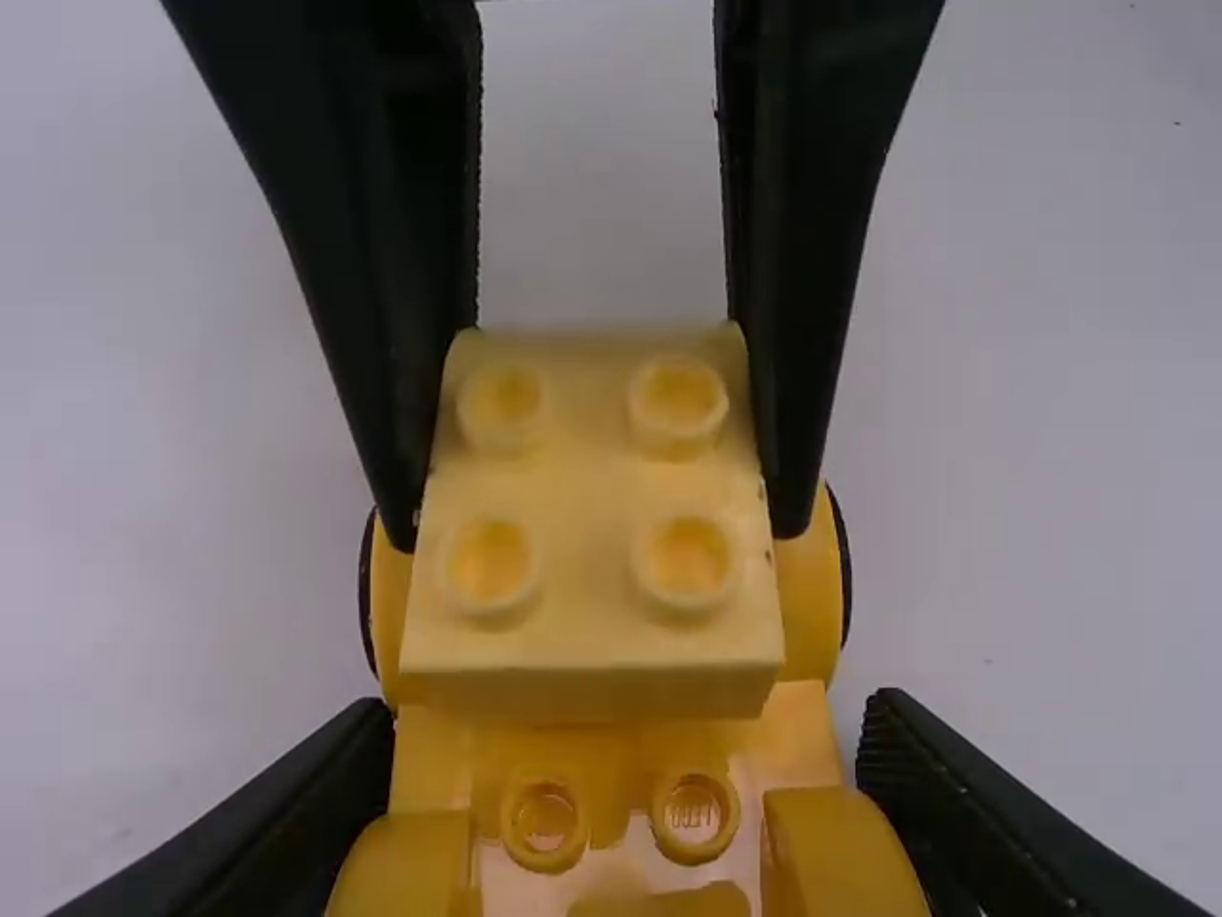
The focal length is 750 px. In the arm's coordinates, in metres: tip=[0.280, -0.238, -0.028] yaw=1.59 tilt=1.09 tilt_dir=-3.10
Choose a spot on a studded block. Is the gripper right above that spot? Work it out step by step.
Studded block: at (590, 574)
Spot straight below the gripper: (631, 736)
Error right in the picture ≈ -0.002 m
Error up in the picture ≈ 0.004 m
Picture right, in the arm's axes = (cos(yaw), sin(yaw)) = (cos(1.59), sin(1.59)) = (-0.019, 1.000)
Picture up, in the arm's axes = (-sin(yaw), cos(yaw)) = (-1.000, -0.019)
Move = error right × picture right + error up × picture up = -0.002 × (-0.019, 1.000) + 0.004 × (-1.000, -0.019) = (-0.004, -0.002) m
New position = tip + move = (0.280, -0.238) + (-0.004, -0.002) = (0.276, -0.240) m
Length of the move = √((-0.004)² + (-0.002)²) = 0.004 m
Lined up (within 0.02 m)? 0.004 < 0.02, so yes
